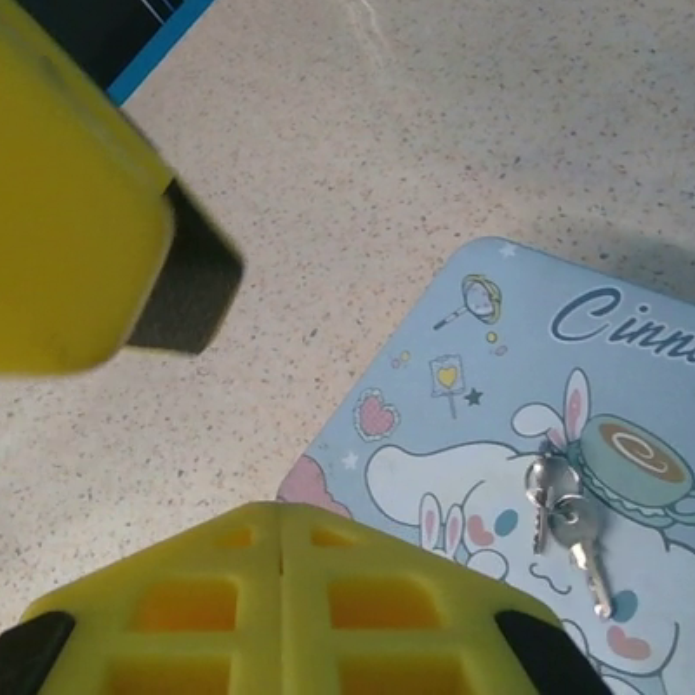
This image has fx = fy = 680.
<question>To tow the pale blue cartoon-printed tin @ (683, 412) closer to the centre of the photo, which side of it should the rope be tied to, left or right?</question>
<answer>left</answer>
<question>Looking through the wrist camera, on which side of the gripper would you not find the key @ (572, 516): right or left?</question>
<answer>left</answer>
